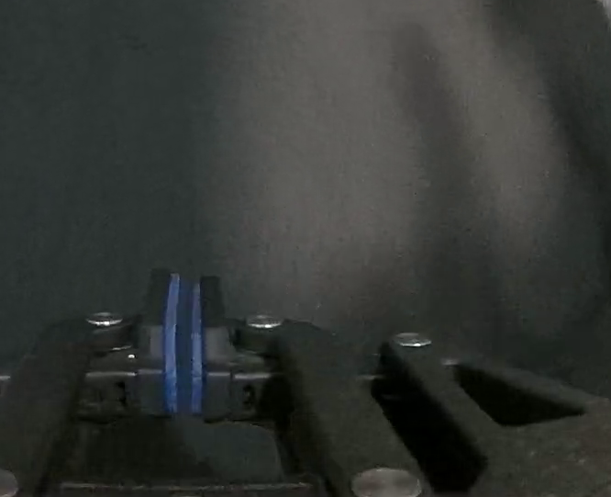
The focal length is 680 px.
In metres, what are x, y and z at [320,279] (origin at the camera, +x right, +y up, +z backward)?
(0.006, -0.012, -0.256)

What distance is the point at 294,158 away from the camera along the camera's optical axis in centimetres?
26.7

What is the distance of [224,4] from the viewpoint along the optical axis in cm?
27.1

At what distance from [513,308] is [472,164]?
71 mm

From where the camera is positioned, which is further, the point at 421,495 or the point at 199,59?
the point at 199,59

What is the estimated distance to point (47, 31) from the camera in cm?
21.9

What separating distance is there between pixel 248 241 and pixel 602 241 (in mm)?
220

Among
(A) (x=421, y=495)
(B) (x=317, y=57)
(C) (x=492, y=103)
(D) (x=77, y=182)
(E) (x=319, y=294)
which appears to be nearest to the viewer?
(A) (x=421, y=495)

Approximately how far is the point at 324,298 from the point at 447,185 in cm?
9.1

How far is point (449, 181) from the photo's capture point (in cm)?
30.8

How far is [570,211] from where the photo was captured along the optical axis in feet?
1.153

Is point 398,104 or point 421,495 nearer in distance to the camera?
point 421,495

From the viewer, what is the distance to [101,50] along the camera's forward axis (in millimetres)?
231

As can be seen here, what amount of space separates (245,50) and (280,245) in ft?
0.272

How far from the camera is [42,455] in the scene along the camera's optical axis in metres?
0.068

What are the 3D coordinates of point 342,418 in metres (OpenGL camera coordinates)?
(0.005, -0.021, -0.081)

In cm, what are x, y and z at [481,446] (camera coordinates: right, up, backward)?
(2.0, -2.3, -7.4)

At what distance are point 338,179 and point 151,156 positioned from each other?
78 mm

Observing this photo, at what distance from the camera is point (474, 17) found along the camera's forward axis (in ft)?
1.208

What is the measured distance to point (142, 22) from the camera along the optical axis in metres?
0.246

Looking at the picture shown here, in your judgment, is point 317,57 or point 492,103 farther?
point 492,103

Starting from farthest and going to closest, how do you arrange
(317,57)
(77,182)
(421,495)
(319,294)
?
(317,57), (319,294), (77,182), (421,495)
